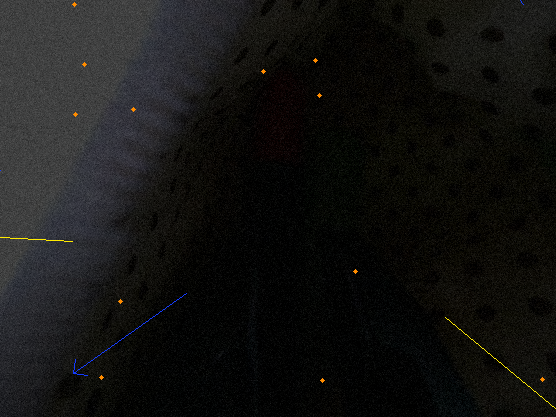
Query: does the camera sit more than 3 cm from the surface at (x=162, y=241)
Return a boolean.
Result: True
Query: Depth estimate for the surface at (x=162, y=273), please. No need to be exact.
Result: 8 cm
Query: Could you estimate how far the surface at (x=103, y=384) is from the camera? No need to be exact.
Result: 6 cm
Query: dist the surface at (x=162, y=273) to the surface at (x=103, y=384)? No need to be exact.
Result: 2 cm
